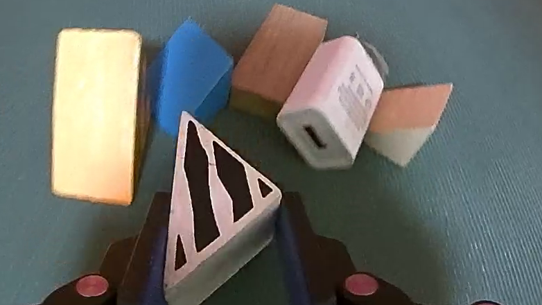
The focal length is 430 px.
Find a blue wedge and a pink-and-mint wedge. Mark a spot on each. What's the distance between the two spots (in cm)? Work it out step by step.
Blue wedge: at (192, 84), depth: about 16.0 cm
Pink-and-mint wedge: at (409, 123), depth: about 15.2 cm
Gap in the image plane: about 8.3 cm
Depth gap = 16.0 - 15.2 = 0.8 cm
Total distance = sqrt(gap in the image plane^2 + depth gap^2) = sqrt(8.3^2 + 0.8^2) = 8.3 cm
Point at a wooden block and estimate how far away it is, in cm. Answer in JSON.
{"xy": [278, 57], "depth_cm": 17.7}
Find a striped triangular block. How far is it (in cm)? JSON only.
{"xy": [218, 202], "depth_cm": 11.0}
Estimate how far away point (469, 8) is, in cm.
24.7
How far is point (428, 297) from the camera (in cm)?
12.5
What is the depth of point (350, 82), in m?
0.152
